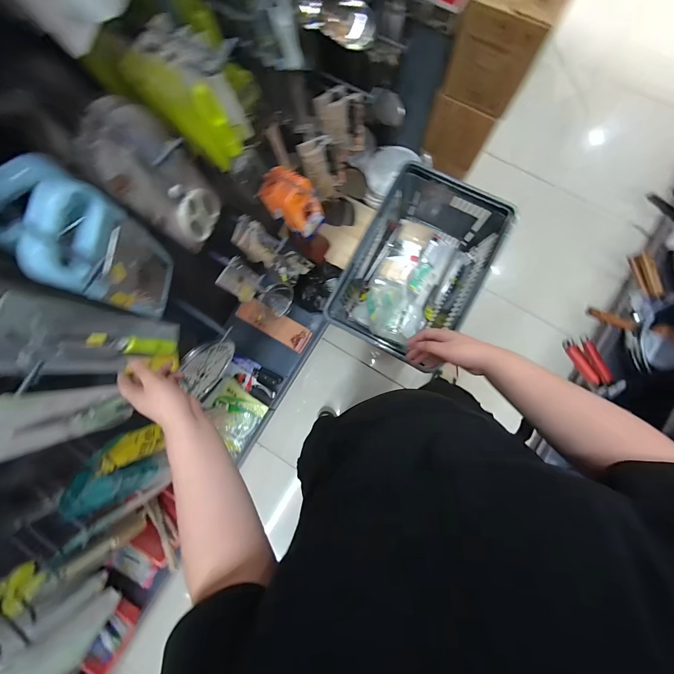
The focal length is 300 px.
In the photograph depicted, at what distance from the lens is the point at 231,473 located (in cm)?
44.1

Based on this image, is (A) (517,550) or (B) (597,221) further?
(B) (597,221)

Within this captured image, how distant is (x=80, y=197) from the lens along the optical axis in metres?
0.368

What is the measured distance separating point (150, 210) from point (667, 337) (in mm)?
1726

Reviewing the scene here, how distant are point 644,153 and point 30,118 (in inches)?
84.12

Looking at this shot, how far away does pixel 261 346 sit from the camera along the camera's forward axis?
53.09 inches

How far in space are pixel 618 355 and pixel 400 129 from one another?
1.278 metres

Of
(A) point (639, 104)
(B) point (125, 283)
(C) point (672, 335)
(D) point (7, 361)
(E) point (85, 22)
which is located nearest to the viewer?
(E) point (85, 22)

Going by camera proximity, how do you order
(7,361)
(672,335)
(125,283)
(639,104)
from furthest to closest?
(639,104) > (672,335) > (125,283) > (7,361)

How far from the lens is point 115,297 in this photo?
432mm

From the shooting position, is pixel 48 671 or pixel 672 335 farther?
pixel 672 335

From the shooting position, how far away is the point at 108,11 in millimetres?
270

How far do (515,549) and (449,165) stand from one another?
1.390 meters

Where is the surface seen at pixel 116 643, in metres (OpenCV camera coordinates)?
(-0.916, 1.275, 1.246)

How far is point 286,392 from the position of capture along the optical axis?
4.905 feet

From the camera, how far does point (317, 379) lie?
4.895 feet

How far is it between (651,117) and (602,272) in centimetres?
68.3

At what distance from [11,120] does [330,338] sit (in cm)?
119.9

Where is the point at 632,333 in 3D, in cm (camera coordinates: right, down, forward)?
(110.1, -1.3, 111.6)

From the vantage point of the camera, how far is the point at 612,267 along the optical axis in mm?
1483

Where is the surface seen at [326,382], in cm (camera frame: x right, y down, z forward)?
(-5.3, 22.6, 148.8)

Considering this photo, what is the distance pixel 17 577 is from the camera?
2.025 ft

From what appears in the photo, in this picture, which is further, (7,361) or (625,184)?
(625,184)
